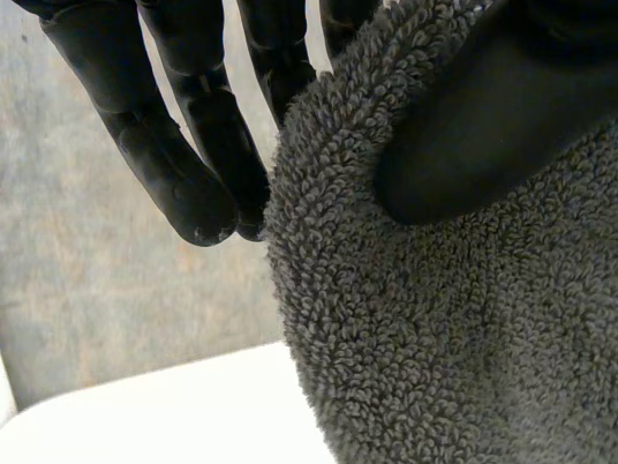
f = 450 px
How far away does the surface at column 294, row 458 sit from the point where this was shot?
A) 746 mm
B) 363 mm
B) 363 mm
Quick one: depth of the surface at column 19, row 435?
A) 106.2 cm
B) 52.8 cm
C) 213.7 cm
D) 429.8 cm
B) 52.8 cm
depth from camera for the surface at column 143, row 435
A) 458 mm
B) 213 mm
A) 458 mm
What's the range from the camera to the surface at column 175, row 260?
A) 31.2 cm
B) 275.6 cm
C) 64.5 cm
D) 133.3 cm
C) 64.5 cm
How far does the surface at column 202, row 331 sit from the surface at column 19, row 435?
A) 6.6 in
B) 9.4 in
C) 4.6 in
B) 9.4 in
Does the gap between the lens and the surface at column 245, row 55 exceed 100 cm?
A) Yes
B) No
B) No
